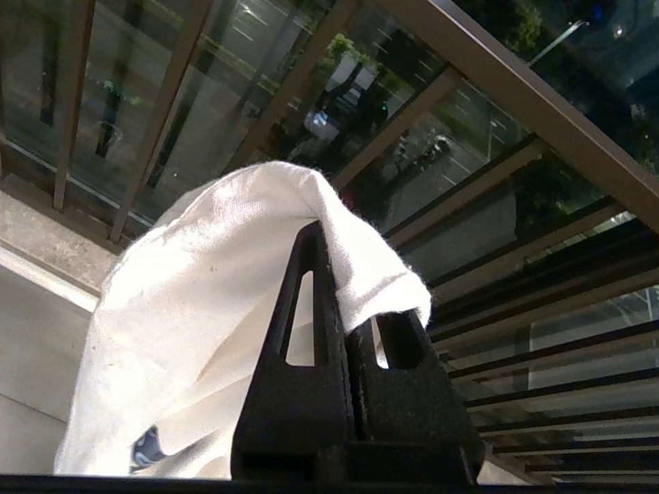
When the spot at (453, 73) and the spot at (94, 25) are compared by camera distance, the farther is the spot at (94, 25).
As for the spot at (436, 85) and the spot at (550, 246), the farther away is the spot at (550, 246).
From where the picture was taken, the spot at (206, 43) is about 56.1 cm away.
